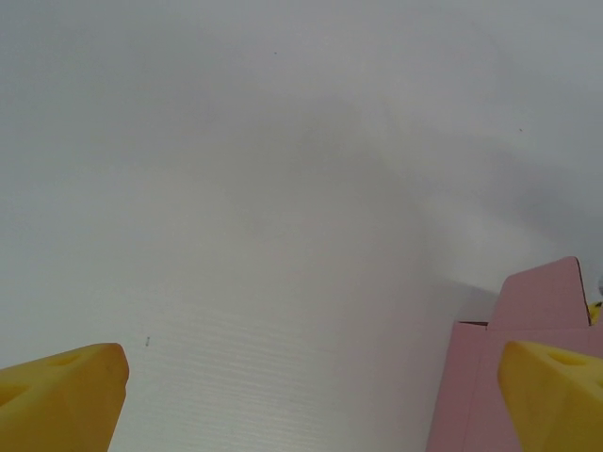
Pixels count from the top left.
Question: Compute the depth of point 497,45 in camera coordinates. Roughly is fine.
Answer: Roughly 35 centimeters

Question: Seen from the camera, which is farther off, point 222,376 or point 408,259?
Answer: Point 408,259

Question: Please report the distance between the lens and point 513,250. Roughly is fine.
Answer: Roughly 31 centimeters

Question: Estimate the camera's range to point 44,247. Roughly is fine.
Answer: Roughly 23 centimeters

Question: Point 217,252 — depth? Roughly is fine.
Answer: Roughly 25 centimeters

Question: Looking at this photo, what's the depth of point 127,84? Roughly is fine.
Answer: Roughly 26 centimeters

Question: Taking depth into account, what's the distance between point 127,84 and point 217,252? Roughly is fine.
Answer: Roughly 13 centimeters

Question: what's the real distance point 408,259 to point 497,45
Roughly is fine.
Answer: Roughly 23 centimeters

